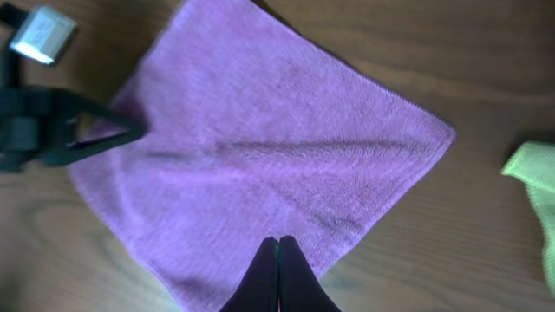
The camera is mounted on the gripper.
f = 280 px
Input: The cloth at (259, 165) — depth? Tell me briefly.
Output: Looking through the camera, the cloth at (259, 165) is about 277 mm away.
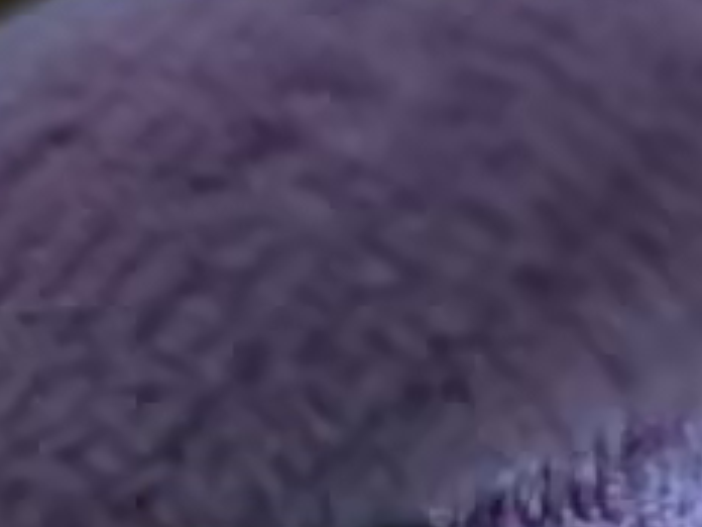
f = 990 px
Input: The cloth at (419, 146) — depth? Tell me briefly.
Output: Looking through the camera, the cloth at (419, 146) is about 89 mm away.
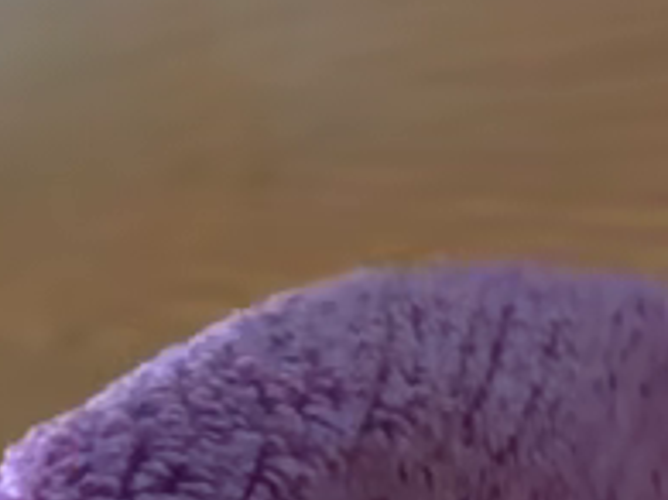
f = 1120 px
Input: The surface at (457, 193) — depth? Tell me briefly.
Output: Looking through the camera, the surface at (457, 193) is about 373 mm away.
